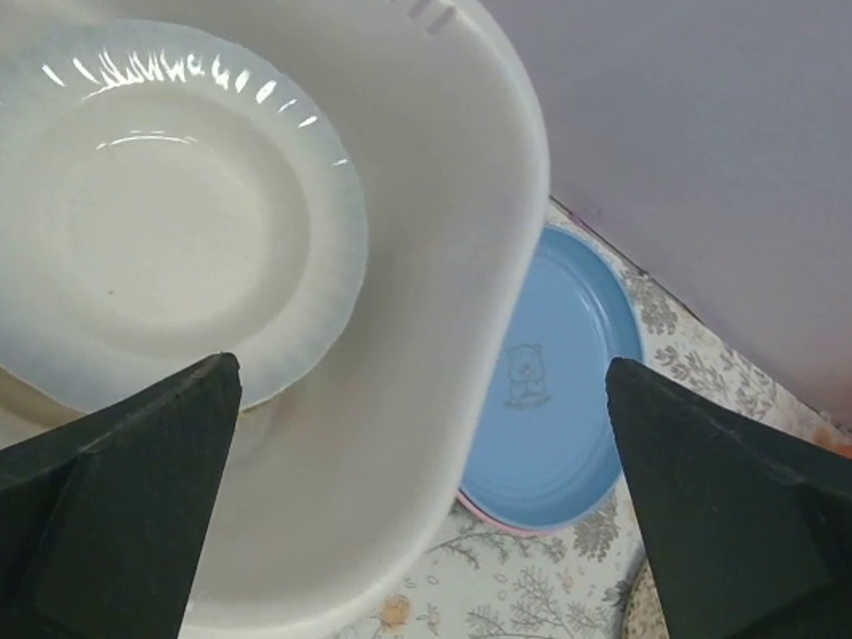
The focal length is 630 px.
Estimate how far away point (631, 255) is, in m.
0.546
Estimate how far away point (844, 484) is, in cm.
7.6
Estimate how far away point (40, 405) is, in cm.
28.5
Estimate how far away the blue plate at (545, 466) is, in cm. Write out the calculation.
Physical span ≈ 19.6 cm
Edge pixels: (526, 529), (605, 264)
Span in pixels = √((605 - 526)² + (529 - 264)²) = 277 px
Depth = focal length × physical span / span in pixels = 630 × 19.6 / 277 = 44.6 cm
